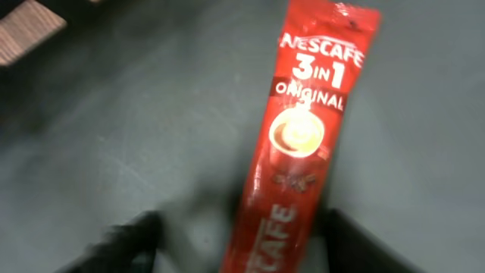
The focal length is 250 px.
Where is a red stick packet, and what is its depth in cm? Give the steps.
Location: (329, 29)
Opposite edges: (261, 131), (332, 151)
Size in the image = sqrt((332 - 261)**2 + (151 - 131)**2) = 74 px
Physical size ~ 2.5 cm
Depth = focal length * physical size / size in the image = 250 * 2.5 / 74 = 8.4 cm
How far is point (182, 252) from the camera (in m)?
0.098
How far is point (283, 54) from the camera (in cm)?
8.7
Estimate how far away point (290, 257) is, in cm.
8.3
